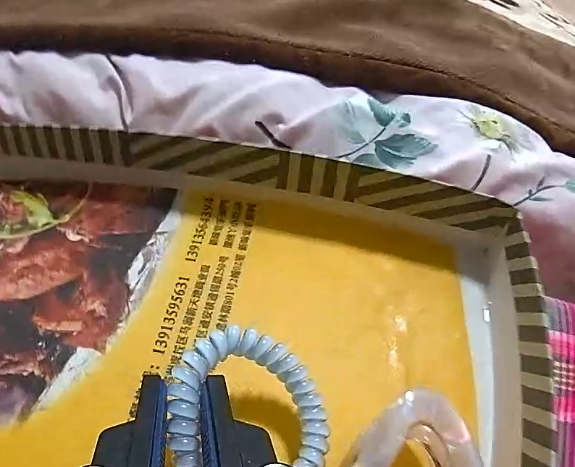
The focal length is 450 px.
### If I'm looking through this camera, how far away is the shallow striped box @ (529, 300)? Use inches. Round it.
6 inches.

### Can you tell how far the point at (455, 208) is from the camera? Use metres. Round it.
0.19 metres.

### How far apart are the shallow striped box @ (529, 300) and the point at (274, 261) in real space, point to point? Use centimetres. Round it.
11 centimetres.

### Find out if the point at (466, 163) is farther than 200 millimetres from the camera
Yes.

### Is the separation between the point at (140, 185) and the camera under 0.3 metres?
Yes.

